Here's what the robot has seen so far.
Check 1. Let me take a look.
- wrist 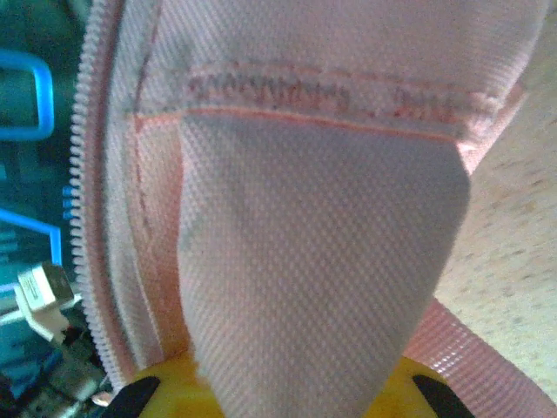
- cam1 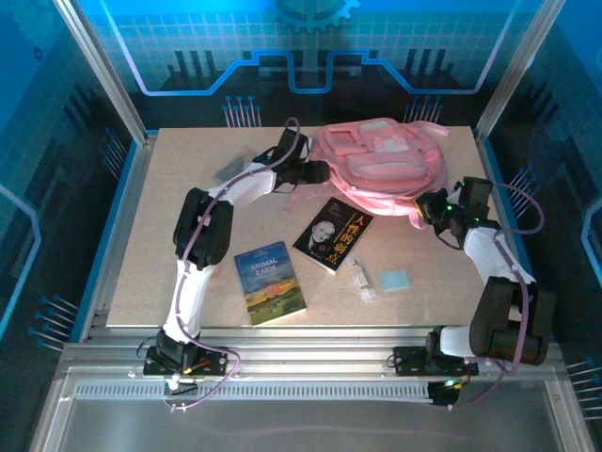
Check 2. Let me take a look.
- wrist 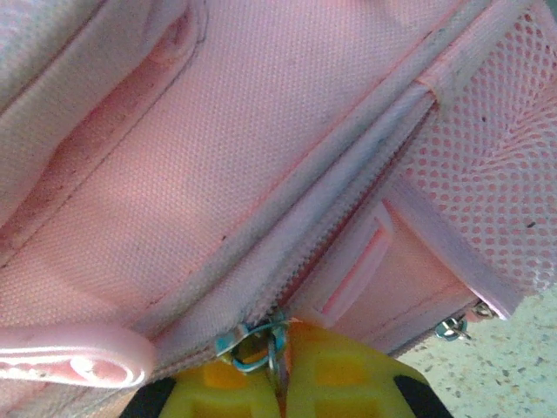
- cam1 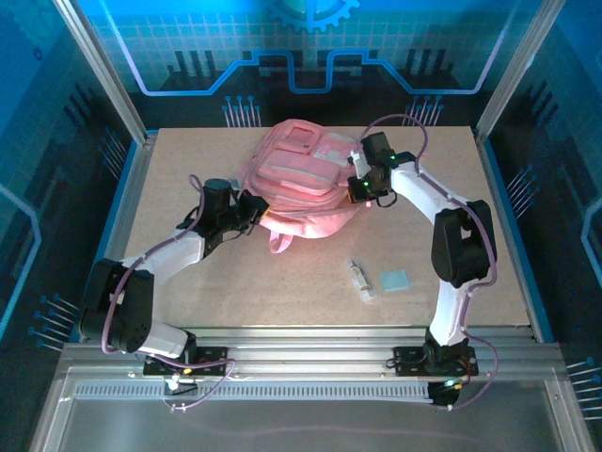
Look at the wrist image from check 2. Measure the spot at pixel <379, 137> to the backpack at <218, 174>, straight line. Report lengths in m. 0.035
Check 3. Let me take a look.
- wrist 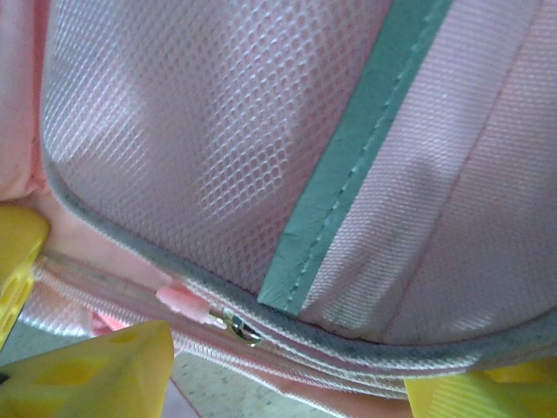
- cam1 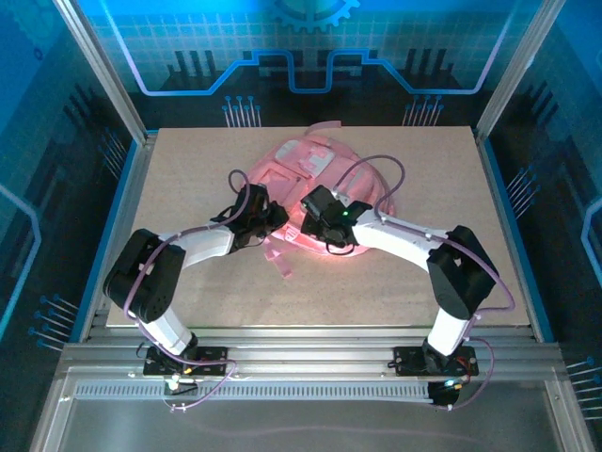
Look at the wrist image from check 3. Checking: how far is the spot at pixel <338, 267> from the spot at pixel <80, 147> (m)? 0.068
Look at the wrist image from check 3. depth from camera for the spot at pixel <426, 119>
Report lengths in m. 0.065
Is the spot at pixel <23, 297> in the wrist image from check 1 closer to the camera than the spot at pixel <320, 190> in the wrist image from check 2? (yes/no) No
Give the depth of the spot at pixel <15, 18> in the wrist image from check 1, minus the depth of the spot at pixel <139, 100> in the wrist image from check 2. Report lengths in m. 0.289
